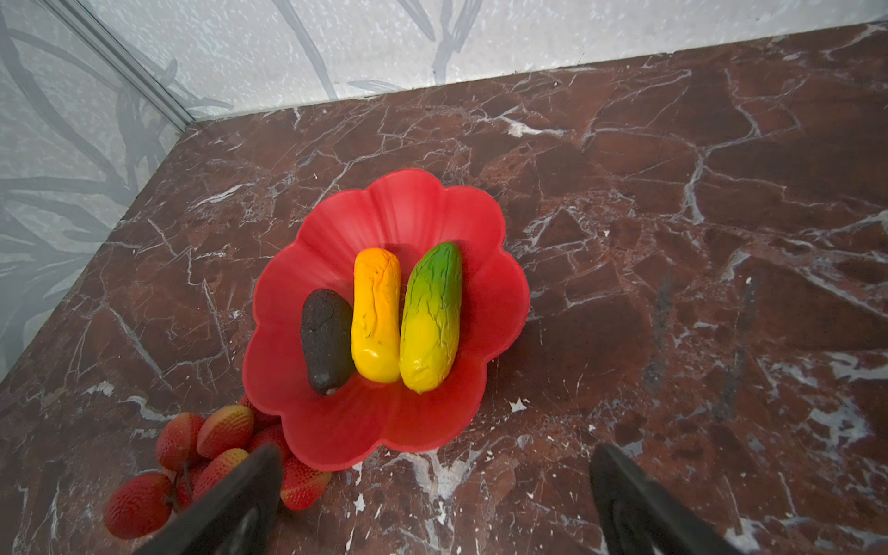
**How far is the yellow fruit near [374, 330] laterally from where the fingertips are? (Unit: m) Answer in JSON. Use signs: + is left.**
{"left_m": 0.045}

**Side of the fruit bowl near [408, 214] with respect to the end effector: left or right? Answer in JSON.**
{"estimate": "left"}

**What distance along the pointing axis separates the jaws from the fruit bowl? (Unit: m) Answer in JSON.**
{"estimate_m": 0.263}

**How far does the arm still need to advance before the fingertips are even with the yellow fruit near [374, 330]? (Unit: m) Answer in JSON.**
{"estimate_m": 0.152}

